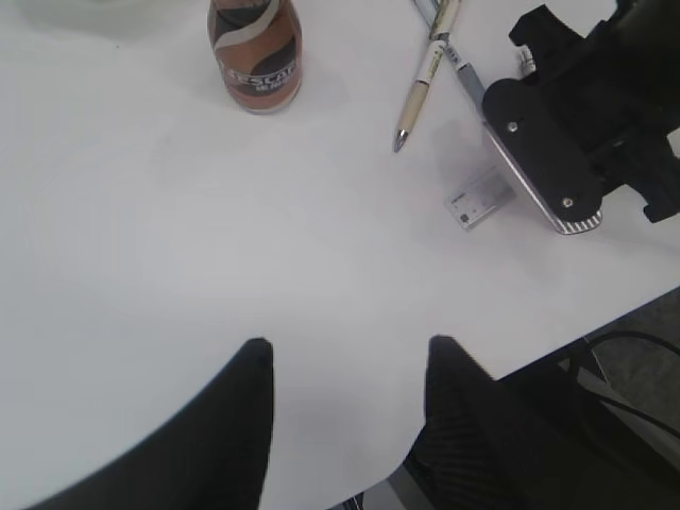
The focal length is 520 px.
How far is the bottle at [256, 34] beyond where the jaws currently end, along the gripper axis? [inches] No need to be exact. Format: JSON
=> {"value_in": 9}
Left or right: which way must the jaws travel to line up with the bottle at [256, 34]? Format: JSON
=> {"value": "left"}
